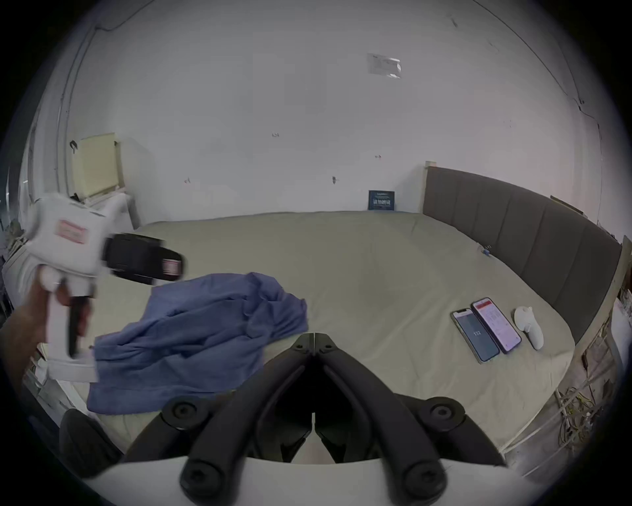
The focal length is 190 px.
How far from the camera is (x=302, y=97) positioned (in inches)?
32.72

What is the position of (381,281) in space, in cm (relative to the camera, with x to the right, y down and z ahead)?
(17.0, 7.3, 46.7)

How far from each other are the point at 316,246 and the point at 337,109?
84.6 centimetres

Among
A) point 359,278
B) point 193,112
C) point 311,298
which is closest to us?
point 311,298

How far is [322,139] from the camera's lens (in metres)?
0.959

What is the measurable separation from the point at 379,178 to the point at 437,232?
0.534 metres

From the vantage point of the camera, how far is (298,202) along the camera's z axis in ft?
3.700

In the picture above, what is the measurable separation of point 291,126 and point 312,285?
3.074 feet

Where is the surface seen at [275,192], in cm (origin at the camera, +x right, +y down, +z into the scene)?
(-24.9, -37.3, 109.2)

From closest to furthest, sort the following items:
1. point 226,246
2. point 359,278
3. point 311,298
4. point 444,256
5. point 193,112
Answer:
point 311,298 → point 359,278 → point 444,256 → point 226,246 → point 193,112

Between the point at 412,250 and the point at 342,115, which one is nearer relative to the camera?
the point at 412,250

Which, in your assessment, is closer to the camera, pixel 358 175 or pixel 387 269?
pixel 387 269

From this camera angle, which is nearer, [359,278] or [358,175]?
[359,278]

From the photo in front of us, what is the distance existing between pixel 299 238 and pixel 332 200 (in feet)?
1.681

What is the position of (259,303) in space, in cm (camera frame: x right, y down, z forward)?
(-10.6, 9.4, 33.7)

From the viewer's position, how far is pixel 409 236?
703 mm

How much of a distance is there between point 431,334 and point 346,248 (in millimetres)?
392

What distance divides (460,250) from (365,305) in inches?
18.57

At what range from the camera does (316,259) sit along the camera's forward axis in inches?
22.66

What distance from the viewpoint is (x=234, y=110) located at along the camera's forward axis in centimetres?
83.3

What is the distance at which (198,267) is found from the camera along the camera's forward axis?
0.536m

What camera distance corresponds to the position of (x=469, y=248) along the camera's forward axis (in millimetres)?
560

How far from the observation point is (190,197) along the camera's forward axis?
3.494 ft
